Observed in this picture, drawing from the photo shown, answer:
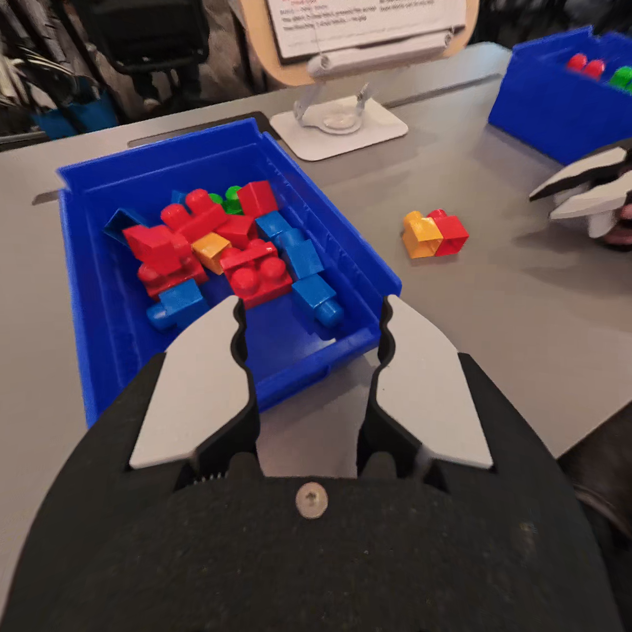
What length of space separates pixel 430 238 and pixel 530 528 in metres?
0.31

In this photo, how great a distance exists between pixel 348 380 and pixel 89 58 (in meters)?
2.60

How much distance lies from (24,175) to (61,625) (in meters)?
0.64

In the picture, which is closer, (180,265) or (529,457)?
(529,457)

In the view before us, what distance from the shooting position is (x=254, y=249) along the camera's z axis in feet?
0.99

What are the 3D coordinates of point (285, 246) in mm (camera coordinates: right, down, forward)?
(-33, -76, 290)

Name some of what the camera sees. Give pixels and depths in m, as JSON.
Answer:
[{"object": "blue bin", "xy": [102, 273], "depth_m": 0.236}]

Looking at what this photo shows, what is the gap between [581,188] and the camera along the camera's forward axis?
316mm

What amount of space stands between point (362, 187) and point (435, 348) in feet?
1.27

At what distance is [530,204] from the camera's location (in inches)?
15.49

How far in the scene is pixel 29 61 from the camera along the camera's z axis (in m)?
1.28

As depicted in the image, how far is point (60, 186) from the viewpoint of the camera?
16.15 inches

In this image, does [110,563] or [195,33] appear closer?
[110,563]

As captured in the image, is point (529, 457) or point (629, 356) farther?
point (629, 356)

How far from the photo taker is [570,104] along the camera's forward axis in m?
0.40

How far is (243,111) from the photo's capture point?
0.53 meters

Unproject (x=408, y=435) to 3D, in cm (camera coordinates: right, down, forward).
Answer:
(2.2, 2.9, 6.4)

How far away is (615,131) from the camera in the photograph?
0.37m
